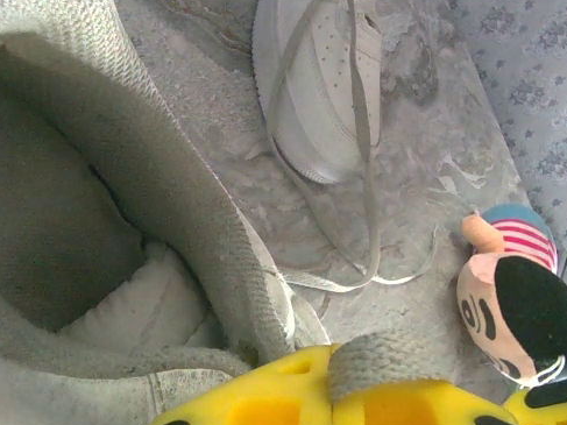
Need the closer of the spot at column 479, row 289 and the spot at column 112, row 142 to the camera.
The spot at column 112, row 142.
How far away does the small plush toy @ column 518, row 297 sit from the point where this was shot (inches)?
13.3 in.
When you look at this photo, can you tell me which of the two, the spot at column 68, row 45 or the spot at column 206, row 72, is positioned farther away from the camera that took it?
The spot at column 206, row 72.
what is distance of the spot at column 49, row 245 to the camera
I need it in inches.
5.9 in.
